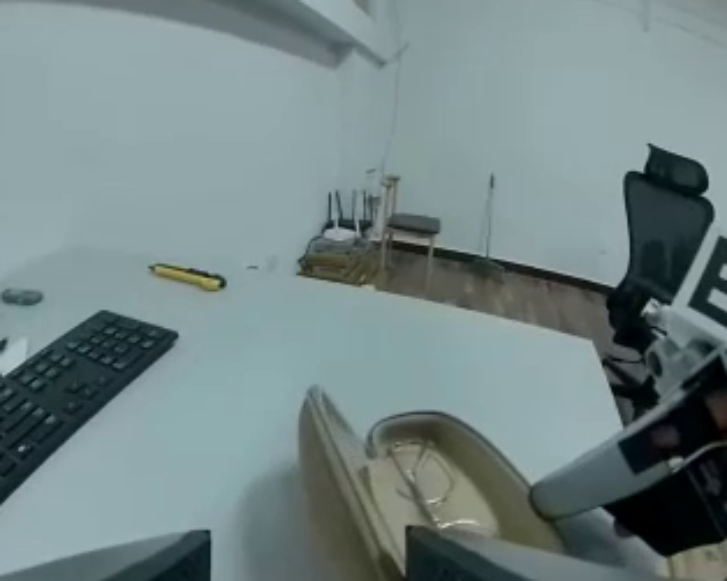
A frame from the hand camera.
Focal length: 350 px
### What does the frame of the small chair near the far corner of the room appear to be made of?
The frame appears to be made of wood.

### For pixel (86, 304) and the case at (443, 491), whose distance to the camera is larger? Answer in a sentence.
Pixel (86, 304) is the farther one.

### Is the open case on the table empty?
No, it is not.

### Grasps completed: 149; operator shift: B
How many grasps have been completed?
A total of 149 grasps have been completed.

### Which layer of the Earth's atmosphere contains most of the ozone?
The stratosphere.

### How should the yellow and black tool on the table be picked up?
Gently, by the middle of its body.

